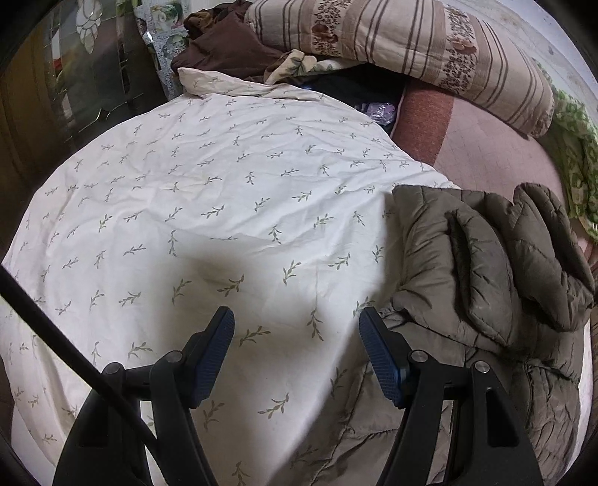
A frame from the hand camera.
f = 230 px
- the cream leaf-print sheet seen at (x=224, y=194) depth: 0.260 metres
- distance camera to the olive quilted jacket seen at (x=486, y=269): 0.152 metres
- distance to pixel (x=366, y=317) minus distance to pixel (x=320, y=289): -0.102 metres
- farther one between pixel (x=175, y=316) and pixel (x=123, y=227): pixel (x=123, y=227)
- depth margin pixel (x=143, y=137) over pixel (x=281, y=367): 0.157 metres
